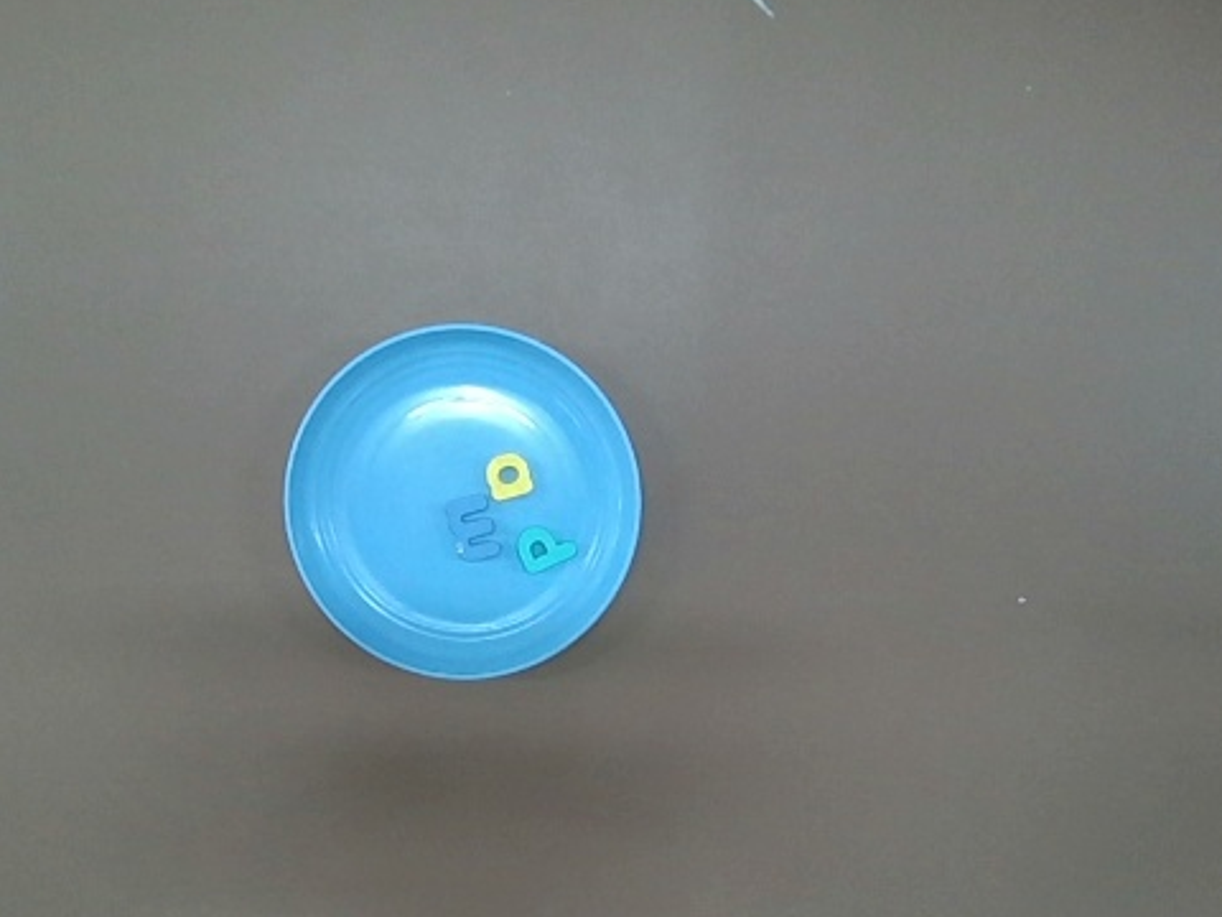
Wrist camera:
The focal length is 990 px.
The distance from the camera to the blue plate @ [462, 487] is 57 centimeters.
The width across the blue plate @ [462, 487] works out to 20 centimeters.
